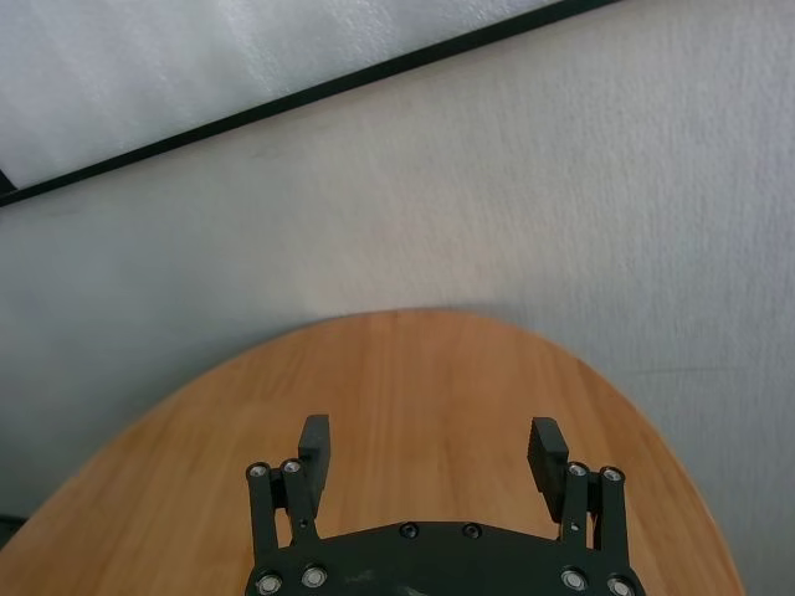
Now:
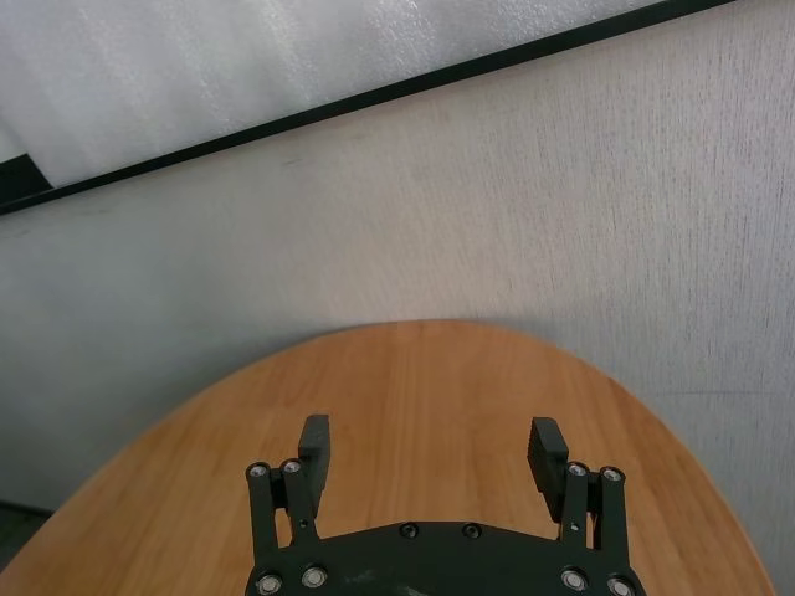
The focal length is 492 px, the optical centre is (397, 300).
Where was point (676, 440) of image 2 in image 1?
[640, 415]
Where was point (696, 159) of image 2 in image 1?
[653, 140]
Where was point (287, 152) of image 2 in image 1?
[253, 145]
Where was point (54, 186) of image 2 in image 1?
[18, 187]
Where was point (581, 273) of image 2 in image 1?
[549, 257]
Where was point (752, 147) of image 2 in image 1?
[705, 126]
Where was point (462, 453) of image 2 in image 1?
[434, 438]
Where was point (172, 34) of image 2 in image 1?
[128, 27]
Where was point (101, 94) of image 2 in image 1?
[60, 92]
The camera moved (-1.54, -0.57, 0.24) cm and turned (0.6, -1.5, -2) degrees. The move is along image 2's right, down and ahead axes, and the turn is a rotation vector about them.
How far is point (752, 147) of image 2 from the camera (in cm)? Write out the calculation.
In image 1: (705, 126)
Lens distortion: small
Corrected for the turn = (705, 126) rotated by (-0.6, 1.5, 2) degrees = (728, 140)
Parallax in x = 728 - 752 = -24 px
Pixels from centre = 728 - 397 = 331 px
Depth = (focal length * move right - pixels from centre * move ahead) / parallax = (492 * (-1.54) - 331 * 0.24) / (-24) = (-757.68 - 79.44) / (-24) = -837.12 / (-24) = 34.9 cm
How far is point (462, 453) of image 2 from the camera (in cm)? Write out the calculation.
In image 1: (434, 438)
Lens distortion: small
Corrected for the turn = (434, 438) rotated by (-0.6, 1.5, 2) degrees = (442, 445)
Parallax in x = 442 - 462 = -20 px
Pixels from centre = 442 - 397 = 45 px
Depth = (focal length * move right - pixels from centre * move ahead) / parallax = (492 * (-1.54) - 45 * 0.24) / (-20) = (-757.68 - 10.8) / (-20) = -768.48 / (-20) = 38.4 cm
